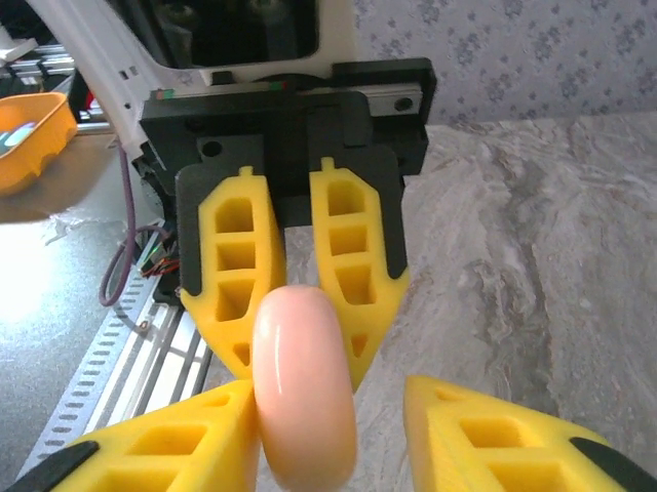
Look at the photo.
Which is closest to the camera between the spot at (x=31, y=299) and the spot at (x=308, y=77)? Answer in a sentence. The nearer to the camera, of the spot at (x=31, y=299) and the spot at (x=308, y=77), is the spot at (x=308, y=77).
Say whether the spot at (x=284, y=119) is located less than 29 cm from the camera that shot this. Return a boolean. True
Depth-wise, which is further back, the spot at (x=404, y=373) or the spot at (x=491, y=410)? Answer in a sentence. Of the spot at (x=404, y=373) and the spot at (x=491, y=410), the more remote from the camera is the spot at (x=404, y=373).
